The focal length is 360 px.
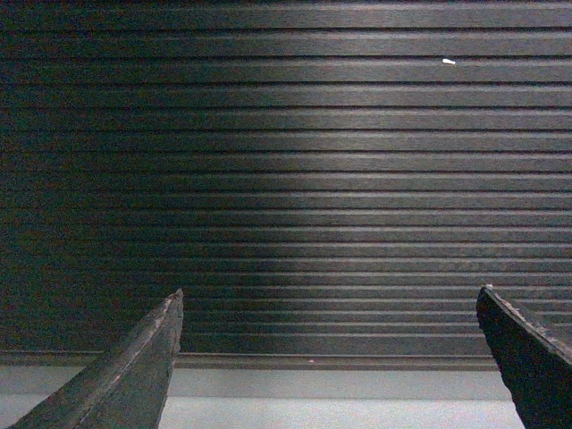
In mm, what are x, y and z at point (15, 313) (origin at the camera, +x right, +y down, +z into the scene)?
(-365, 120, 473)

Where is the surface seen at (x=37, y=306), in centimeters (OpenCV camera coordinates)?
(-33.2, 10.9, 46.6)

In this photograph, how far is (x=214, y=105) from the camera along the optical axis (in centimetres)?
34.6

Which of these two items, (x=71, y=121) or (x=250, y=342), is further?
(x=250, y=342)

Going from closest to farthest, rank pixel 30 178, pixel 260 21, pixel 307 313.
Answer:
pixel 260 21 < pixel 30 178 < pixel 307 313

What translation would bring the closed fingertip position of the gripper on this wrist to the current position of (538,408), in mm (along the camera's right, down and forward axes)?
(43, 17, -25)

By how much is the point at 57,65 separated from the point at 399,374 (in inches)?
21.89

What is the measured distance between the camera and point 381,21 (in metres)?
0.313

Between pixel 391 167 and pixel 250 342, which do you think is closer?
pixel 391 167

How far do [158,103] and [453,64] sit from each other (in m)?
0.277

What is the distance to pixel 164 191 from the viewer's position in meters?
0.395

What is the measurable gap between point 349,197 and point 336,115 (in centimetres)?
9.0

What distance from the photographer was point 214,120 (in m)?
0.352

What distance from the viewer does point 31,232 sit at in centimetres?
41.6

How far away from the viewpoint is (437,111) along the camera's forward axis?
34.8 cm

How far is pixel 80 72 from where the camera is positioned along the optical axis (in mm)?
333

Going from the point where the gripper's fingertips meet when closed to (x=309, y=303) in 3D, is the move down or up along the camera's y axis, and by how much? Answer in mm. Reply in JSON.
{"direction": "down", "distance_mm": 82}

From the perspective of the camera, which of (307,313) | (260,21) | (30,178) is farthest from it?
(307,313)

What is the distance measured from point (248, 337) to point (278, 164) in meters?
0.254

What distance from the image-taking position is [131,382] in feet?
0.240

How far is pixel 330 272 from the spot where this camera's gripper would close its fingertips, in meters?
0.346

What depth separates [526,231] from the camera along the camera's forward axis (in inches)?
16.28

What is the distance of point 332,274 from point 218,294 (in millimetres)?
146

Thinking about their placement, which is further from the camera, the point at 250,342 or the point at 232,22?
the point at 250,342

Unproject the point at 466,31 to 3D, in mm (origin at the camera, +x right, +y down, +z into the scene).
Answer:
(153, -169, 318)

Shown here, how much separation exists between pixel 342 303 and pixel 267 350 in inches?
5.14

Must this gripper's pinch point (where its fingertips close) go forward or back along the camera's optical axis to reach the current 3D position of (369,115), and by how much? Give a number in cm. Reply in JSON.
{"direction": "forward", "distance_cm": 24.8}
